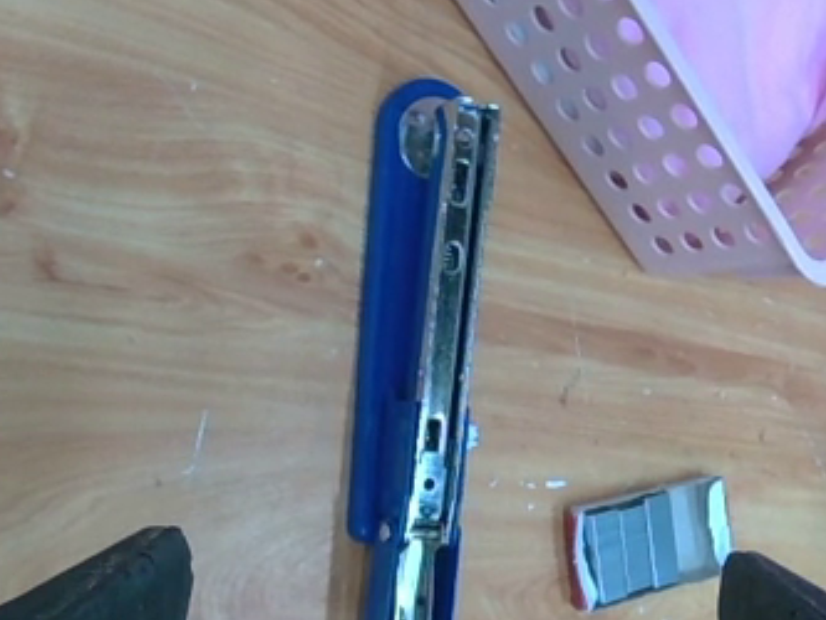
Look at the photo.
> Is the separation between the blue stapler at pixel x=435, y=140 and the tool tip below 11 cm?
No
